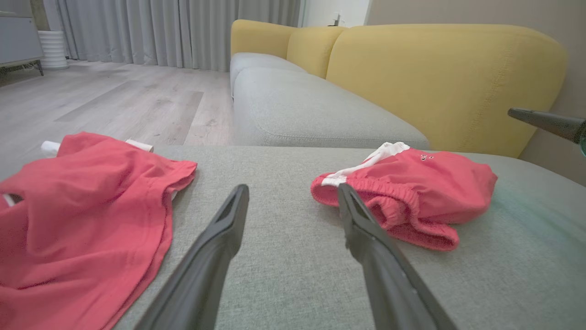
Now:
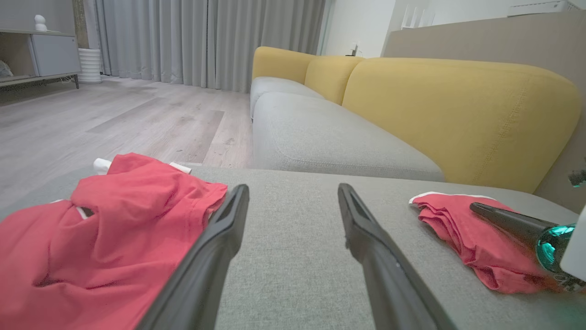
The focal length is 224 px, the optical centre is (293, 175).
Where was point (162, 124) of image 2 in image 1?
[136, 108]
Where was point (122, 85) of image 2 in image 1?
[91, 69]
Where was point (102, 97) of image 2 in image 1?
[70, 83]
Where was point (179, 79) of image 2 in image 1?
[153, 60]
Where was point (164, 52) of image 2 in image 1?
[133, 30]
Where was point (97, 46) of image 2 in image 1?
[59, 28]
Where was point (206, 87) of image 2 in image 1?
[182, 67]
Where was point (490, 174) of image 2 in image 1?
[476, 141]
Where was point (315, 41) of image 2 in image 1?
[295, 12]
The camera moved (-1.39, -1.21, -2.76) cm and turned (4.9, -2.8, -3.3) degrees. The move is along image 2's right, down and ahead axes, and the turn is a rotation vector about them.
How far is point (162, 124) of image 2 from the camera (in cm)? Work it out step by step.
Match in image 1: (136, 108)
Lens distortion: small
Without the rotation = (136, 108) rotated by (-4.9, 2.8, 3.3) degrees = (158, 122)
Parallax in x = 158 - 162 = -4 px, too small to triangulate
Depth by eye ~ 160.0 cm
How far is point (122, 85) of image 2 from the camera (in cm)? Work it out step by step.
Match in image 1: (91, 69)
Lens distortion: too large to triangulate
Depth by eye ~ 258.4 cm
